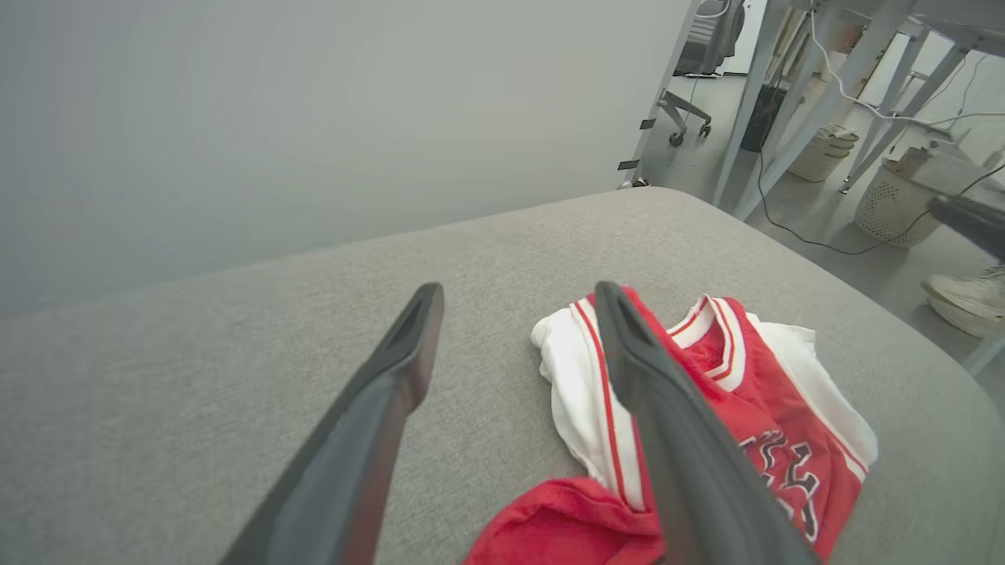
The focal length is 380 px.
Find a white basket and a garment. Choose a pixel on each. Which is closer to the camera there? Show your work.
White basket: pixel (895, 198), depth ≈ 157.0 cm
Garment: pixel (790, 418), depth ≈ 25.6 cm
Comparison: 25.6 < 157.0
Closer: garment
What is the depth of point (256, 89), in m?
0.43
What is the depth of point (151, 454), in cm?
19.5
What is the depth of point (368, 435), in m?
0.06
